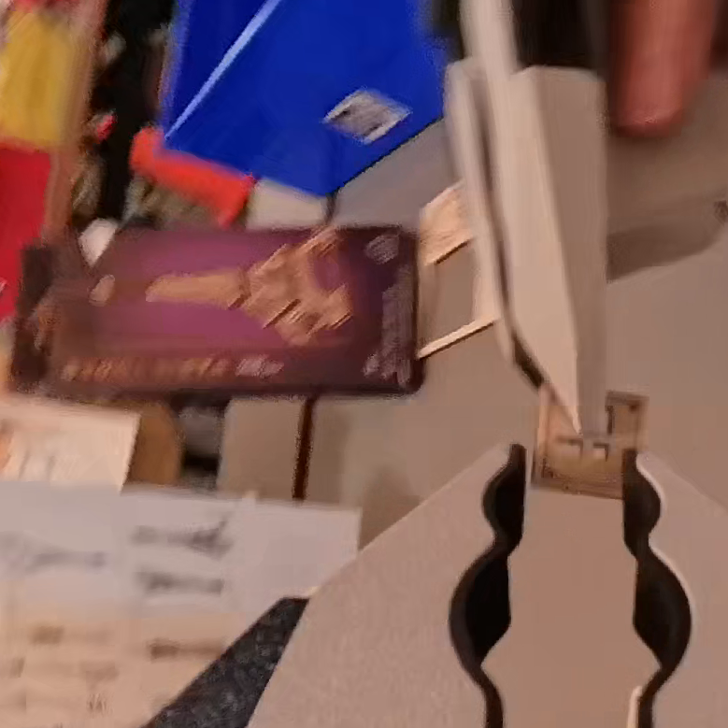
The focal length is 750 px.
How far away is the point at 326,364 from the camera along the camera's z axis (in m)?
0.415

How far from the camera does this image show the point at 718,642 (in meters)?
0.077

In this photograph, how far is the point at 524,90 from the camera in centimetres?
14.4

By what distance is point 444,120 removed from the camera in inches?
18.37

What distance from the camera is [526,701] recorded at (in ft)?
0.872

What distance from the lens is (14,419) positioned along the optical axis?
17.87 inches

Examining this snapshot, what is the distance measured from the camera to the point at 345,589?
9.8 centimetres

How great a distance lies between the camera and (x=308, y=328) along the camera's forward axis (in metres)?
0.426

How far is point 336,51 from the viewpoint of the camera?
16.80 inches
